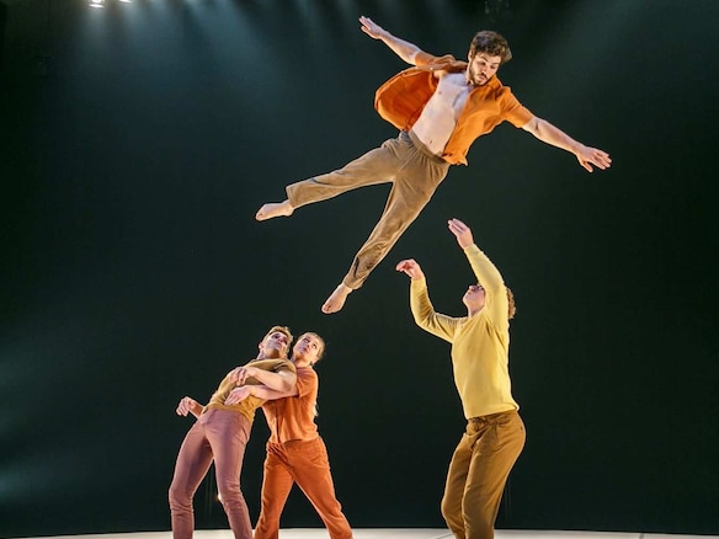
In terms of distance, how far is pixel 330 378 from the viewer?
296 inches

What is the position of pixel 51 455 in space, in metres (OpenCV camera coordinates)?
(-2.83, 1.72, 7.64)

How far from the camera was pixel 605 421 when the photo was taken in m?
6.83

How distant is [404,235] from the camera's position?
759 cm

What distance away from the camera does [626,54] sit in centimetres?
720

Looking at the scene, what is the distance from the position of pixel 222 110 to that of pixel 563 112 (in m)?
3.30

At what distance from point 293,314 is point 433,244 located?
4.80 ft

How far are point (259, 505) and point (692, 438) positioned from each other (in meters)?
3.84

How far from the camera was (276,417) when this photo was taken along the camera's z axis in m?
4.22

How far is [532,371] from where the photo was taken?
7070mm

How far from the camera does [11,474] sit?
24.9ft

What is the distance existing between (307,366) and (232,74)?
15.3 ft

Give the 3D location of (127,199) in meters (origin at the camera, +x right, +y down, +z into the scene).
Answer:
(-2.25, -0.68, 8.06)

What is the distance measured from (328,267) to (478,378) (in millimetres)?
4253

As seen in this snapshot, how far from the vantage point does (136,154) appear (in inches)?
321

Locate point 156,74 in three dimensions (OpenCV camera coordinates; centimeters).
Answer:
(-203, -196, 832)

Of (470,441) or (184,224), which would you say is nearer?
(470,441)

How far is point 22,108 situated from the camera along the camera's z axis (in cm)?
832

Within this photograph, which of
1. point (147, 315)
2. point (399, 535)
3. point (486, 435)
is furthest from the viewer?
point (147, 315)

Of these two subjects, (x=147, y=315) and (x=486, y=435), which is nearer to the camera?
(x=486, y=435)

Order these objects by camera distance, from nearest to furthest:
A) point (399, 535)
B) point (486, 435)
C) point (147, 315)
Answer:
point (486, 435) < point (399, 535) < point (147, 315)

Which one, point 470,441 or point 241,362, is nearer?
point 470,441

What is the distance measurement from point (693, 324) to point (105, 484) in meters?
5.41
